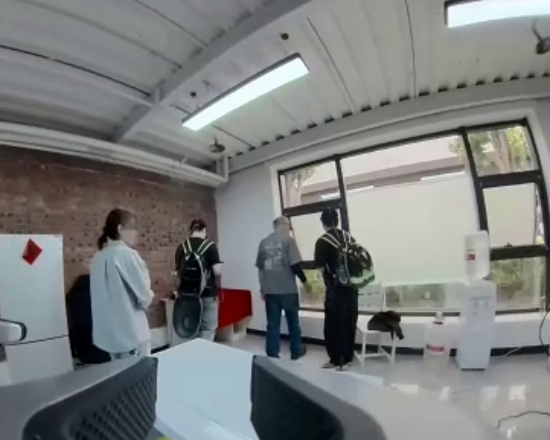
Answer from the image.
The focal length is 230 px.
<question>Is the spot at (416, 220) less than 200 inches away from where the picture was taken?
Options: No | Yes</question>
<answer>Yes</answer>
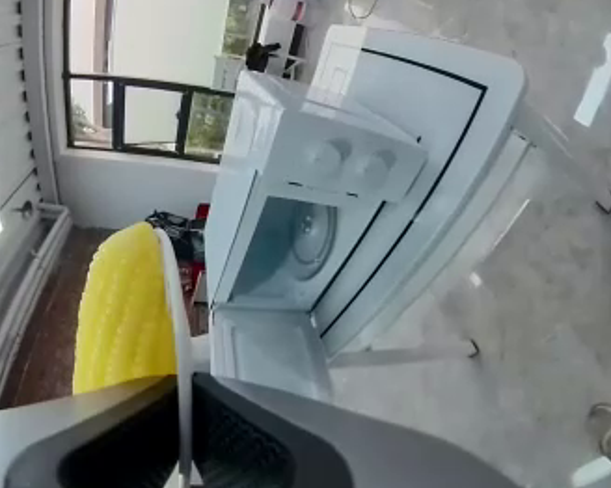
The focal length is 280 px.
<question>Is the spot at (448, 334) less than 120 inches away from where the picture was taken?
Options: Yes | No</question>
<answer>Yes</answer>
